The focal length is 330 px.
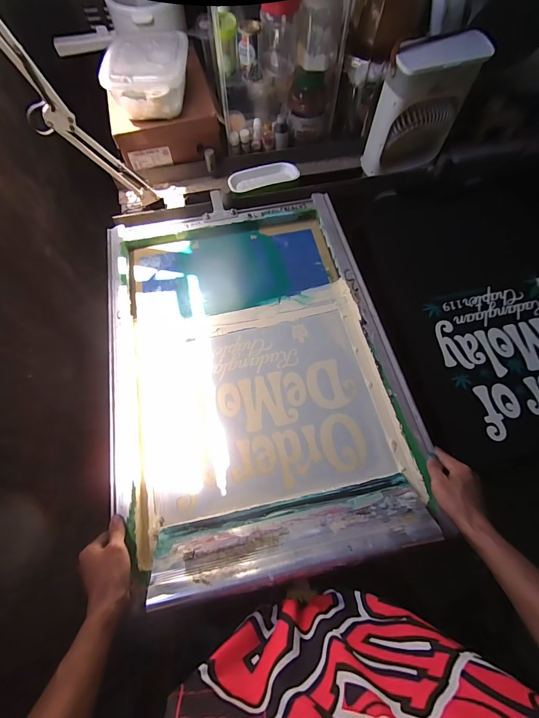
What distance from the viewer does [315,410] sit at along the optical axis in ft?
2.019

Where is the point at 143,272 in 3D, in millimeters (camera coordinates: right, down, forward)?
(-291, -200, 762)

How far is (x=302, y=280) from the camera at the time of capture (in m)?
0.746

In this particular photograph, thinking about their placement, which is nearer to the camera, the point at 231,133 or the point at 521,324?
the point at 521,324

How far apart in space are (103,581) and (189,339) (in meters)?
0.421

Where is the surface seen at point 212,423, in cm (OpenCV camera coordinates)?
(-10.6, 11.9, 61.3)

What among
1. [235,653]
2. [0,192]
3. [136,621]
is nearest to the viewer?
[235,653]

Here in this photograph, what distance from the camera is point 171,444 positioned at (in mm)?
591

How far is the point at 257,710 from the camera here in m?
0.303

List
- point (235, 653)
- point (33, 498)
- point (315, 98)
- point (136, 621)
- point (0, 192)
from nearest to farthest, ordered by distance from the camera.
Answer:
point (235, 653)
point (136, 621)
point (33, 498)
point (315, 98)
point (0, 192)

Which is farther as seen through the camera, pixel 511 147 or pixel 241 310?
pixel 511 147

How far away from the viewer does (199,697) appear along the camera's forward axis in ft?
1.027

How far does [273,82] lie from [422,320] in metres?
0.763

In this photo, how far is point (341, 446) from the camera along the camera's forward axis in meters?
0.586

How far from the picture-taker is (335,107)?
2.873 feet

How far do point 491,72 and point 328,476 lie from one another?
3.468ft

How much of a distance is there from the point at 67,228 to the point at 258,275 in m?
0.947

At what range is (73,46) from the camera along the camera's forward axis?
984mm

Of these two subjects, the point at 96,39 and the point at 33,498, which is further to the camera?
the point at 96,39

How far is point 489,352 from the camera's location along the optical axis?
2.142 feet

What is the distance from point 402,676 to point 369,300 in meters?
0.577

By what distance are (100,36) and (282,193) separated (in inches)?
31.13

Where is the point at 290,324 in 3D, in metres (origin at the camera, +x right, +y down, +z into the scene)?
(0.045, -0.073, 0.698)
